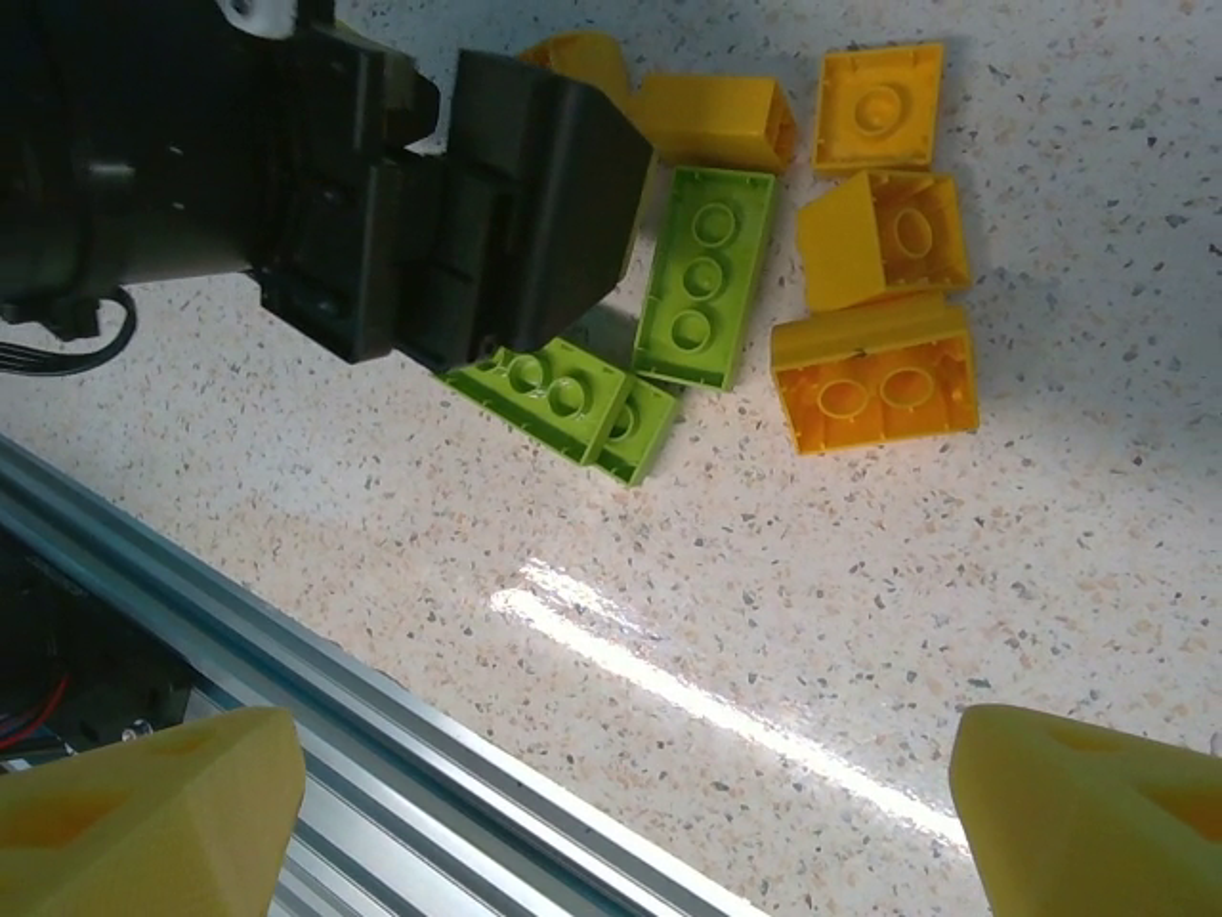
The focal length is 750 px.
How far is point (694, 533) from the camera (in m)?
0.240
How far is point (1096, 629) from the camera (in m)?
0.196
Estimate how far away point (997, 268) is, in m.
0.203
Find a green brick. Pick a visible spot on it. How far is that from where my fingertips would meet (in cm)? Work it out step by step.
Where the fingertips would meet: at (624, 743), depth ≈ 9.3 cm
Green brick: at (718, 218), depth ≈ 22.5 cm
Forward = object depth − fingertip depth = 22.5 − 9.3 = 13.2 cm
Right of the fingertips ≈ 3.0 cm
Down from the fingertips ≈ -10.9 cm
Total distance = √(forward² + right² + down²) = √(13.2² + 3.0² + (-10.9)²) = 17.4 cm
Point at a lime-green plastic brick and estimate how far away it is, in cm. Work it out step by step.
Location: (646, 415)
Opposite edges: (618, 475), (660, 388)
Span in the image = √((660 − 618)² + (475 − 388)²) = 97 px
True span ≈ 3.0 cm
Distance from the camera = focal length × true span ÷ span in the image = 750 × 3.0 ÷ 97 = 23.2 cm
